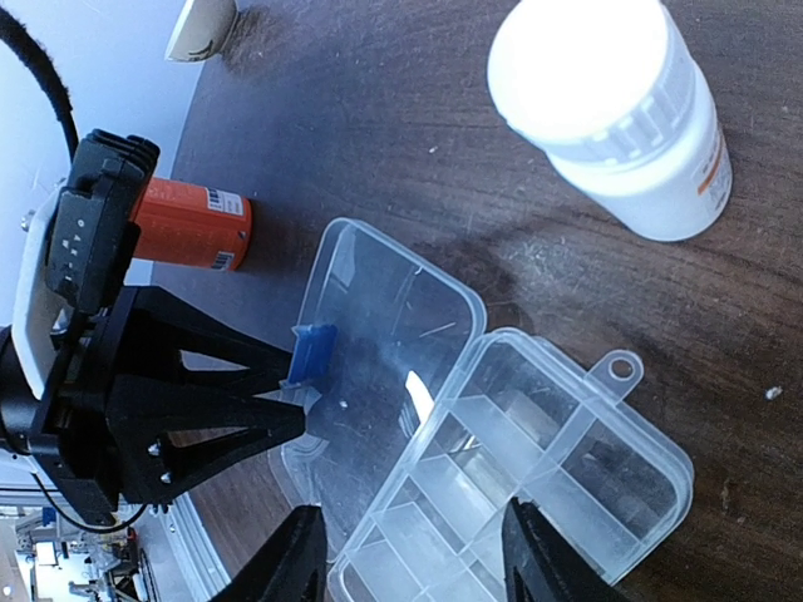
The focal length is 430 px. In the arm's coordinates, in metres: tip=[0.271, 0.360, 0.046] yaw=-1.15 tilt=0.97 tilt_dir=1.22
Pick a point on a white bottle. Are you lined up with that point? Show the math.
White bottle: pixel (597, 80)
Spot straight below the gripper: (490, 499)
Error right in the image ≈ 0.061 m
Error up in the image ≈ 0.070 m
Image right, in the arm's axes = (cos(yaw), sin(yaw)) = (cos(-1.15), sin(-1.15)) = (0.408, -0.913)
Image up, in the arm's axes = (-sin(yaw), cos(yaw)) = (0.913, 0.408)
Move = error right × image right + error up × image up = 0.061 × (0.408, -0.913) + 0.070 × (0.913, 0.408) = (0.089, -0.027) m
Target = tip + move = (0.271, 0.360) + (0.089, -0.027) = (0.360, 0.333) m
Length of the move = √(0.089² + (-0.027)²) = 0.093 m
Lined up (within 0.02 m)? 0.093 ≥ 0.02, so no
